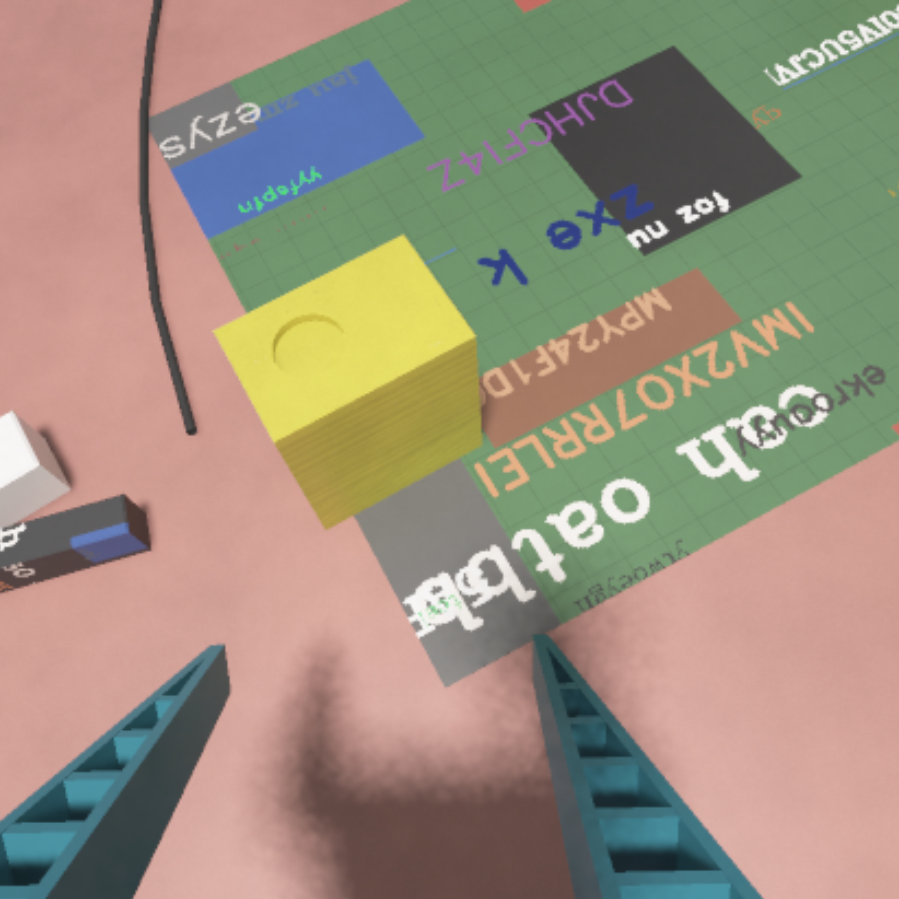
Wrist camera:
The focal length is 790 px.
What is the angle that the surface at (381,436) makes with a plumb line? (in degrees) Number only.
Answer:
0
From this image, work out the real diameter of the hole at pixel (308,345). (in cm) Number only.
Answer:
2.2
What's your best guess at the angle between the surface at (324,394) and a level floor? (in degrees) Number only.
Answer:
0
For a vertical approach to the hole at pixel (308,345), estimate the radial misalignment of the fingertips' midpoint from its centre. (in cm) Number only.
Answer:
10.2
